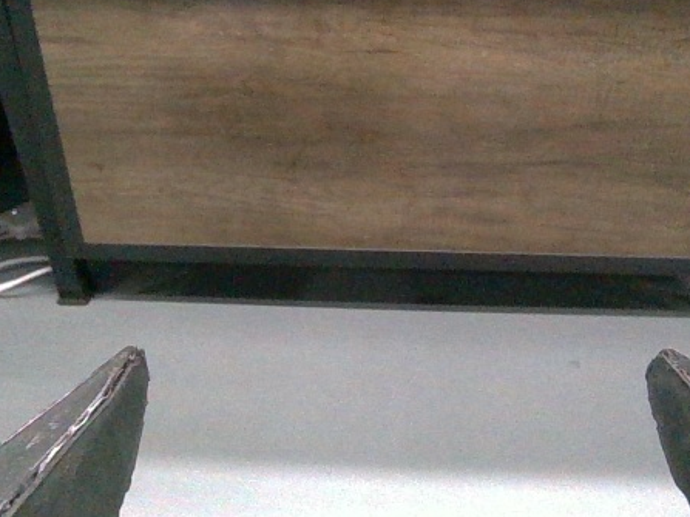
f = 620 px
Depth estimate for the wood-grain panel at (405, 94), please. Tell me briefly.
The camera is separated from the wood-grain panel at (405, 94) by 73.8 cm.
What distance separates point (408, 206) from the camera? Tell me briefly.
In this image, the depth of point (408, 206) is roughly 82.3 cm.
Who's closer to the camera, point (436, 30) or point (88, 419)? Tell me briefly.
Between point (436, 30) and point (88, 419), the lens is nearest to point (88, 419).
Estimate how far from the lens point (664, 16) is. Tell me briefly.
The z-distance from the camera to point (664, 16) is 67.9 cm.
